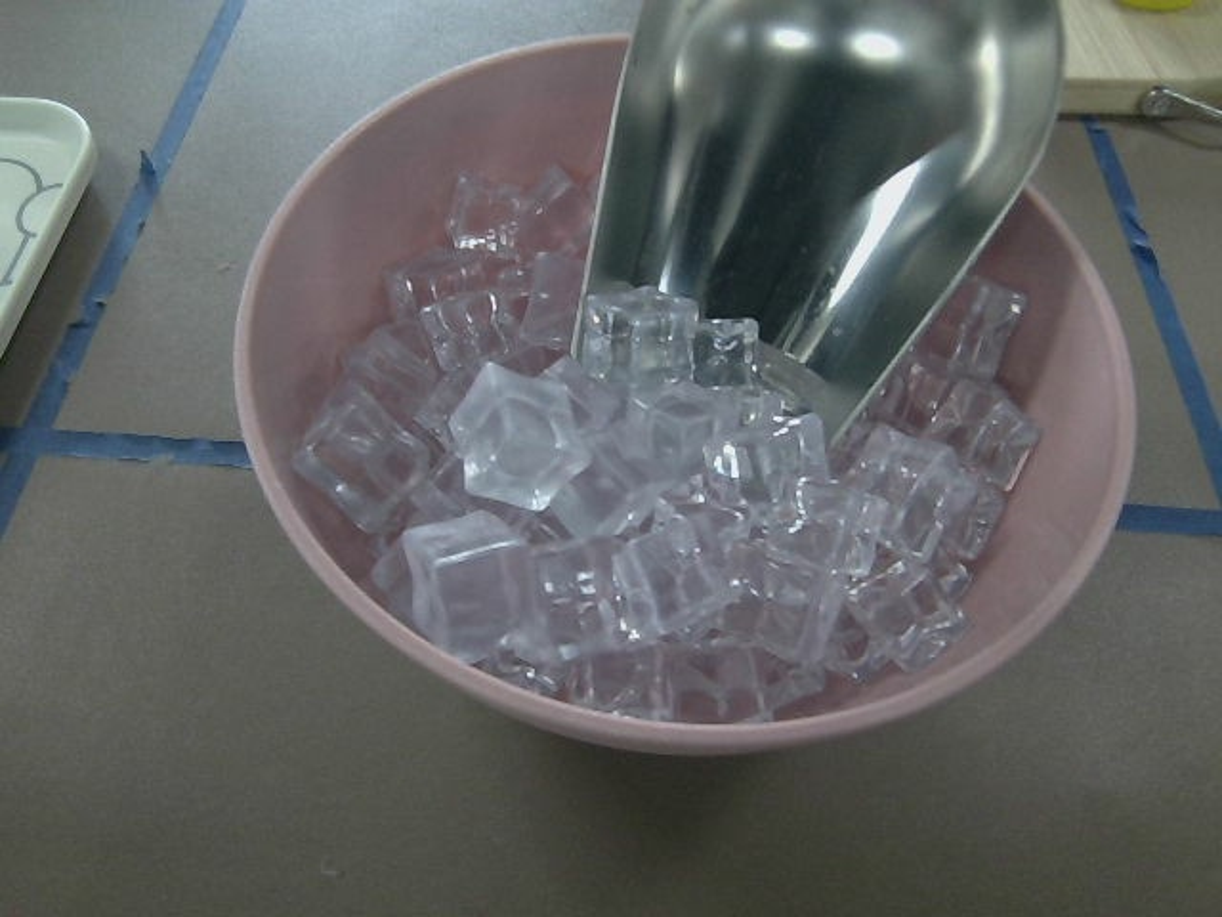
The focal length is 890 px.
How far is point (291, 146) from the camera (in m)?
0.367
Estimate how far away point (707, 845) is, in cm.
23.5
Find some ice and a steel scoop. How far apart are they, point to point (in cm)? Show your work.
Ice: at (638, 333), depth ≈ 23.1 cm
Steel scoop: at (816, 157), depth ≈ 22.6 cm
Difference across the image ≈ 6.3 cm
Depth difference = 23.1 - 22.6 = 0.5 cm
Total distance = √(difference across the image² + depth difference²) = √(6.3² + 0.5²) = 6.3 cm
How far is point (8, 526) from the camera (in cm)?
27.3
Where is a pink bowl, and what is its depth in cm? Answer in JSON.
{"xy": [516, 113], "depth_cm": 26.2}
